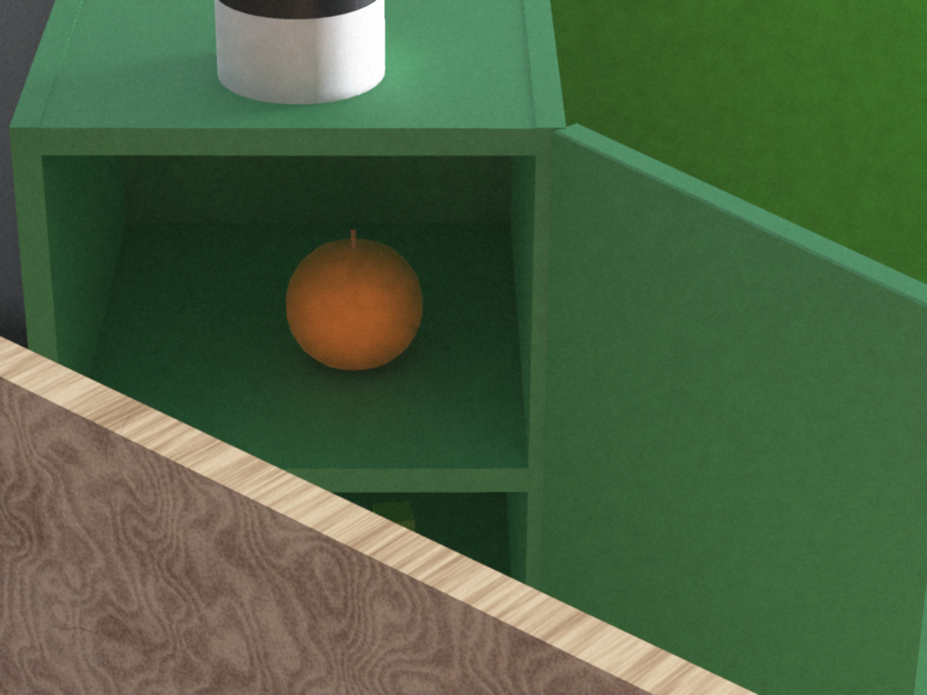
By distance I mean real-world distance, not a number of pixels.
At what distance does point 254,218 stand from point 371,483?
0.27 meters

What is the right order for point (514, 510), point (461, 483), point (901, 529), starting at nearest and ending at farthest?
point (901, 529), point (461, 483), point (514, 510)

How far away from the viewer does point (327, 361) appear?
1225 millimetres

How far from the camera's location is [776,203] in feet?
6.48

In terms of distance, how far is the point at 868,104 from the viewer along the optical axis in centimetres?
188.1

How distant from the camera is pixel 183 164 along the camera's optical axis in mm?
1374

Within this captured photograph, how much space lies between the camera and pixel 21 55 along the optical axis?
69.21 inches

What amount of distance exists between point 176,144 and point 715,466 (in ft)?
0.89

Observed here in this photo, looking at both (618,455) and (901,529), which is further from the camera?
(618,455)

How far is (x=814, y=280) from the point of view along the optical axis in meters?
0.98

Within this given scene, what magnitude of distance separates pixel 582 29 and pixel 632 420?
98.9cm

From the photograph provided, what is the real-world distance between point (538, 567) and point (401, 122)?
0.778ft

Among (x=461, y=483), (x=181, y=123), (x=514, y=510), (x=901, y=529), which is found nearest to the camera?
(x=901, y=529)

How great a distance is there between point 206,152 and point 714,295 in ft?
0.76

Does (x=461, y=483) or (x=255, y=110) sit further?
(x=461, y=483)

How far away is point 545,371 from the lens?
1.14 m

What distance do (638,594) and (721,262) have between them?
188mm

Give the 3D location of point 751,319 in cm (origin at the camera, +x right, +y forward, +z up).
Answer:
(11.8, 101.5, 1.2)

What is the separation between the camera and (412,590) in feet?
2.58

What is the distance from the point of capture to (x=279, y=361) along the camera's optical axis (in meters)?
1.25

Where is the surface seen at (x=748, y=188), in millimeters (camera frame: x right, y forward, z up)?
(228, 1988, 127)

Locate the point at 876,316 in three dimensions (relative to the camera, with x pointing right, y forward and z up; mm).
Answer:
(159, 959, 12)
